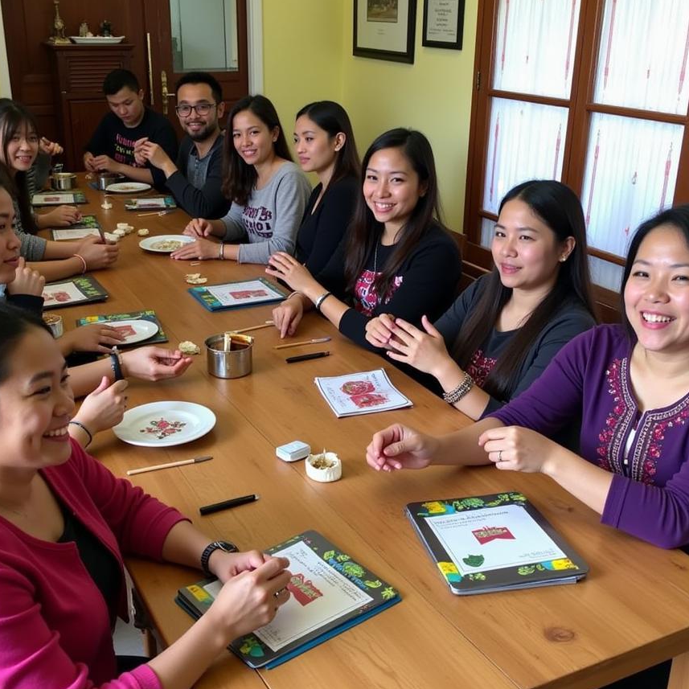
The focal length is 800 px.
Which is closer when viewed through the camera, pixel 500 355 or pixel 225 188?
pixel 500 355

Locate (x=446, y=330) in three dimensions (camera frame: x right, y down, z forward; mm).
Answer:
(274, -36, 2158)

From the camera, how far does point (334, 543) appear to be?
1.29m

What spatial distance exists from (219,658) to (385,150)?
1675 millimetres

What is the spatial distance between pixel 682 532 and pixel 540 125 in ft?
9.85

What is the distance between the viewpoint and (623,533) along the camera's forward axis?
4.36 ft

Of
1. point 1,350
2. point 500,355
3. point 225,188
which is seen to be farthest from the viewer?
point 225,188

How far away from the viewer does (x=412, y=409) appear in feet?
5.87

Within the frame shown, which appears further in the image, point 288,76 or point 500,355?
point 288,76

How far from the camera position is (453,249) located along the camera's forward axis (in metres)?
2.37

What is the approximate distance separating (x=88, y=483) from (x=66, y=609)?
28 centimetres

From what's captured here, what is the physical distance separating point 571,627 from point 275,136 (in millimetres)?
2489

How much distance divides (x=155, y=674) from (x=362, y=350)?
4.14 ft

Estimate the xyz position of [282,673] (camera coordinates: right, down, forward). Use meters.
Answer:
(-0.08, 0.42, 1.02)

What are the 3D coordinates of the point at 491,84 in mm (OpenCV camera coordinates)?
(766, -1351, 4224)

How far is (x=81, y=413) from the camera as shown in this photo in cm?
157

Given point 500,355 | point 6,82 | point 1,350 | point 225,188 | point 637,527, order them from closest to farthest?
point 1,350
point 637,527
point 500,355
point 225,188
point 6,82

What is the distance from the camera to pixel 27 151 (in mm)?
3161

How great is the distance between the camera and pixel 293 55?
18.6ft

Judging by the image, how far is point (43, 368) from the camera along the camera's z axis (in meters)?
1.05

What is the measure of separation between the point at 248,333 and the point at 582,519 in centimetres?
115

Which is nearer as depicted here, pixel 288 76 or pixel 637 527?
pixel 637 527

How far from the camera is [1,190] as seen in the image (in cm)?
187
